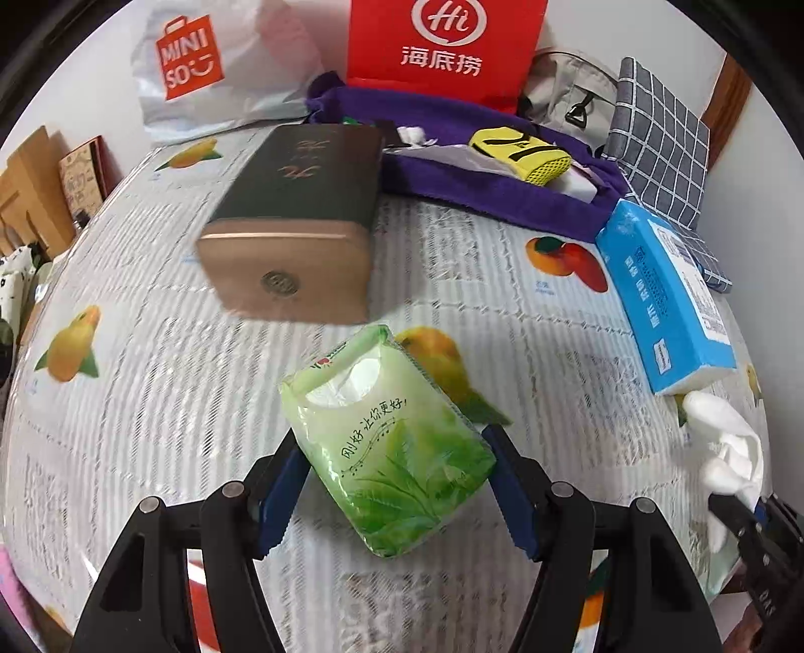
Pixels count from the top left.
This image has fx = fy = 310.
Jaw opening for the green packet? Use millimetres.
Approximately 50 mm
please estimate depth for the purple cloth
Use millimetres.
Approximately 207 mm
depth from camera for the green packet
Use millimetres.
Approximately 96 mm
